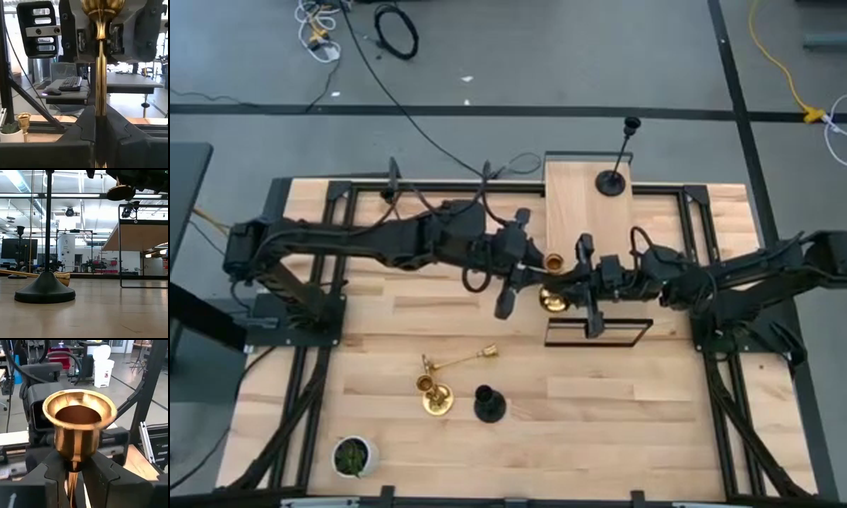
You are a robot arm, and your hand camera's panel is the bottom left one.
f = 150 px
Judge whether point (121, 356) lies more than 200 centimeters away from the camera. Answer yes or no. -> Yes
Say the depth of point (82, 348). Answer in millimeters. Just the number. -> 3709
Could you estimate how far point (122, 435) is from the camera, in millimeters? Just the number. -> 194
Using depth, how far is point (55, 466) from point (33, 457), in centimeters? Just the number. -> 8.8
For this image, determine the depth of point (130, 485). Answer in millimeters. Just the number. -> 50
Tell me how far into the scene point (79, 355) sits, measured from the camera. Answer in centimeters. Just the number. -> 384.0
